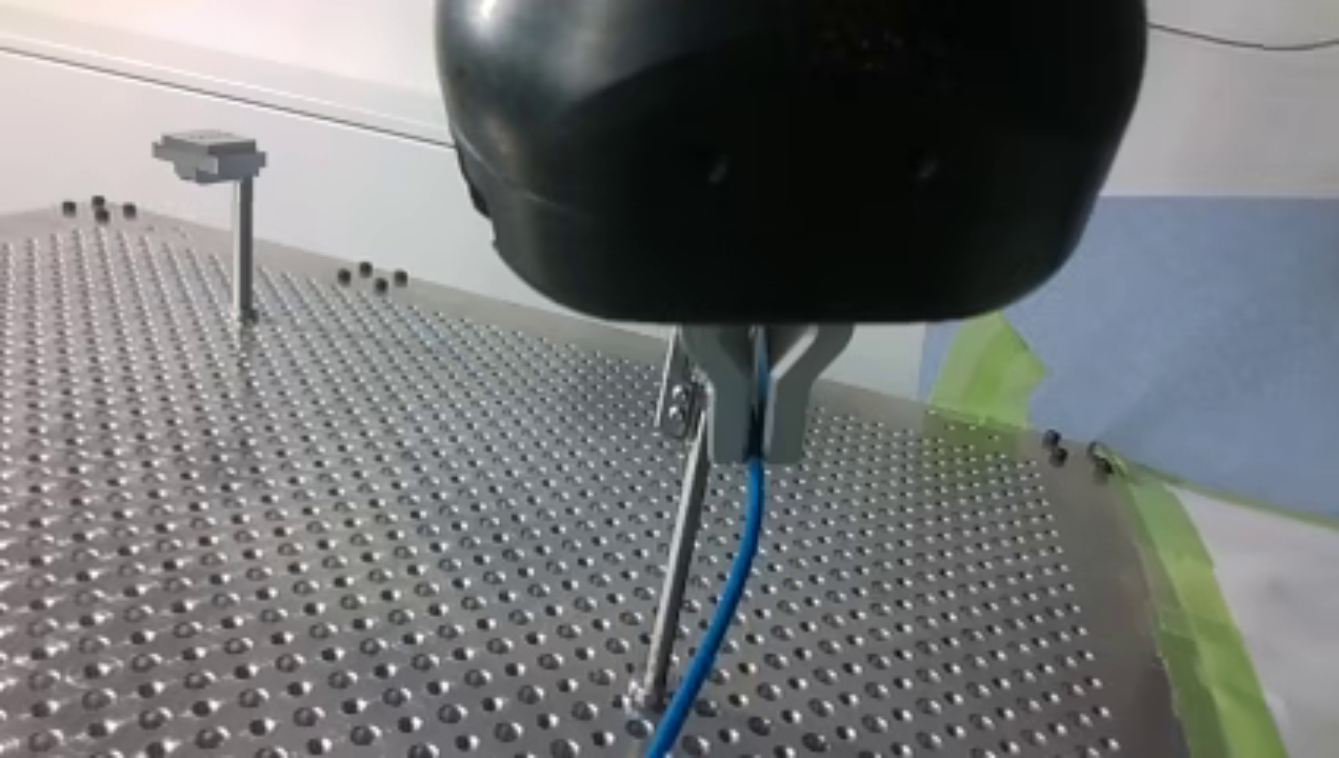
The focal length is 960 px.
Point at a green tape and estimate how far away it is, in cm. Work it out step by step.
Location: (993, 371)
Opposite edges: (949, 353), (1035, 384)
Span in the image = √((1035 − 949)² + (384 − 353)²) = 91 px
True span ≈ 6.7 cm
Distance from the camera = focal length × true span / span in the image = 960 × 6.7 / 91 = 70.7 cm
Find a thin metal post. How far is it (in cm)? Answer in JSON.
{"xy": [648, 693], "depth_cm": 34.0}
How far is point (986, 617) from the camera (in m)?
0.439
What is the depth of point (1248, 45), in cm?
112.4
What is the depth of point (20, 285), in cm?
59.7
